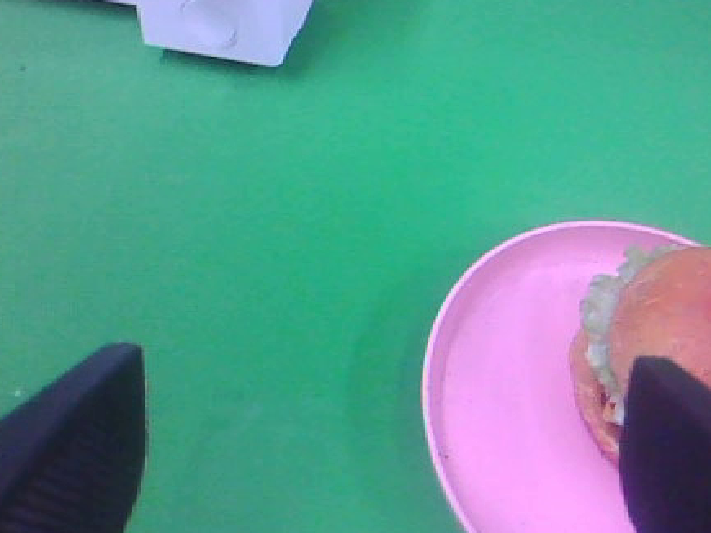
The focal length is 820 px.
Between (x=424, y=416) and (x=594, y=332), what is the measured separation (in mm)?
91

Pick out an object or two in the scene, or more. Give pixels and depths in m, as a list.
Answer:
- pink plate (500, 371): 0.413 m
- green table (556, 44): 0.543 m

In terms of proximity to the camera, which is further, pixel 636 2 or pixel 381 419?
pixel 636 2

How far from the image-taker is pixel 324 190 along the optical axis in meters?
0.474

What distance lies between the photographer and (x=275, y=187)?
0.475 meters

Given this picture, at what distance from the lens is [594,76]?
52.8cm

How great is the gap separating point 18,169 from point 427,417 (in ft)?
0.907

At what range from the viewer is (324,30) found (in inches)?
21.52

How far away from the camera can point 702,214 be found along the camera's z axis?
0.469 m

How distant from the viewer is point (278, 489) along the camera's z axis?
0.383 m

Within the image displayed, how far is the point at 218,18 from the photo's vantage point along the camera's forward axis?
1.586ft

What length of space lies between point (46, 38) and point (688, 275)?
421 millimetres

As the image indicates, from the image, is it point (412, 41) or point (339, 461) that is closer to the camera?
point (339, 461)

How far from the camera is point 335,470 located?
1.274 ft

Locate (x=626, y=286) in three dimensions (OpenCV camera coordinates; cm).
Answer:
(12.4, 0.9, 37.0)

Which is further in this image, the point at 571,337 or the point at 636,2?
the point at 636,2

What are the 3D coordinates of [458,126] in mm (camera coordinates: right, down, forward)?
(64, -87, 502)

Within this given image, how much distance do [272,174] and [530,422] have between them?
0.202 metres
